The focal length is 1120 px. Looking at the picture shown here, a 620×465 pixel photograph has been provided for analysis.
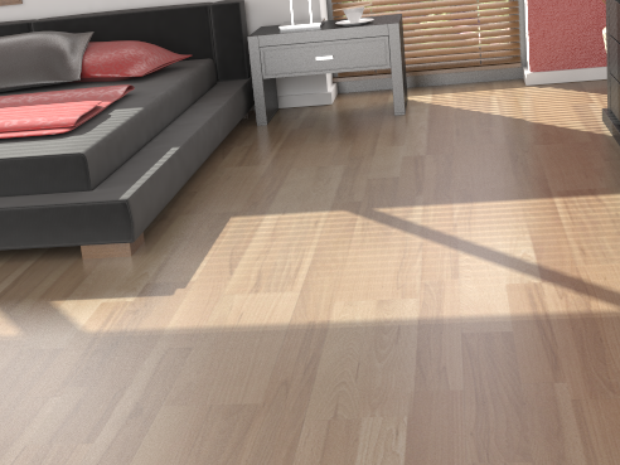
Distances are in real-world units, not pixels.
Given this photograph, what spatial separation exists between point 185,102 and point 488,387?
2.83 metres

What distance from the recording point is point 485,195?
373cm

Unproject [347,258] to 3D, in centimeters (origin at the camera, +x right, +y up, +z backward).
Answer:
(11, -8, -322)

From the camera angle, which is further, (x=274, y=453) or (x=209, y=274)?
(x=209, y=274)

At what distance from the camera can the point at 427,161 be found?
4274 millimetres

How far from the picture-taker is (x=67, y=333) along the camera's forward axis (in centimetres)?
283

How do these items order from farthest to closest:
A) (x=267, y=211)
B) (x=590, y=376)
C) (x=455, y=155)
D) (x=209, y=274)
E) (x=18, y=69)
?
(x=18, y=69) > (x=455, y=155) > (x=267, y=211) > (x=209, y=274) > (x=590, y=376)

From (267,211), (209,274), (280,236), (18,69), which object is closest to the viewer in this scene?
(209,274)

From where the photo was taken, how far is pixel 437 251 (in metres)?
3.21

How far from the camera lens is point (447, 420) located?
7.17 ft

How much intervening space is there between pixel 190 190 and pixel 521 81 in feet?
7.51

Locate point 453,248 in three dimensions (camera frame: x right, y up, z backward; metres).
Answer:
(0.41, -0.05, -3.22)

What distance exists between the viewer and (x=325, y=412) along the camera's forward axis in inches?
89.0

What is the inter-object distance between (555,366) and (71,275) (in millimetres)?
1543

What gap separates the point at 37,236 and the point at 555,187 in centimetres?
170

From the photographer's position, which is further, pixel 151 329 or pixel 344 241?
pixel 344 241

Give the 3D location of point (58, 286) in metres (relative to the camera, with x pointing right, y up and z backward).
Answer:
(-0.73, -0.16, -3.21)

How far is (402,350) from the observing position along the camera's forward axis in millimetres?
2535

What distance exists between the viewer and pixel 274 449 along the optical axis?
2127 millimetres

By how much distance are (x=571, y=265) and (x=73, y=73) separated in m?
2.76

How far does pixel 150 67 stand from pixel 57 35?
49cm

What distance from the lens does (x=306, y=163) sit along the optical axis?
4448 millimetres
